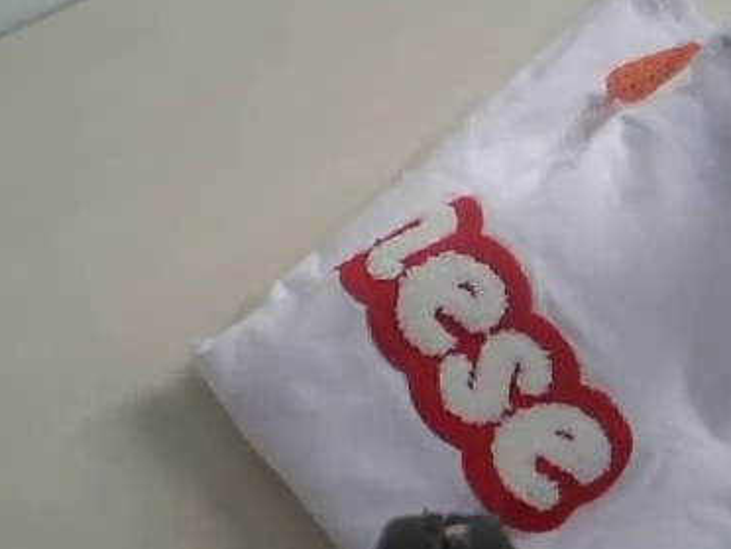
Picture a shutter sliding up over the image from the bottom. Which gets covered first: the small orange neck tag seen at (635, 79) or the logo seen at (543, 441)?
the logo
In a 1x2 grid whose cells are indexed by decreasing x, which cell contains the logo, column 0 or column 1?
column 0
For someone behind the camera facing the same way, is the logo on their right-hand side?
yes
Sorting the image centre and the small orange neck tag seen at (635, 79) by x ascending, which comes first, the object or the centre?
the centre
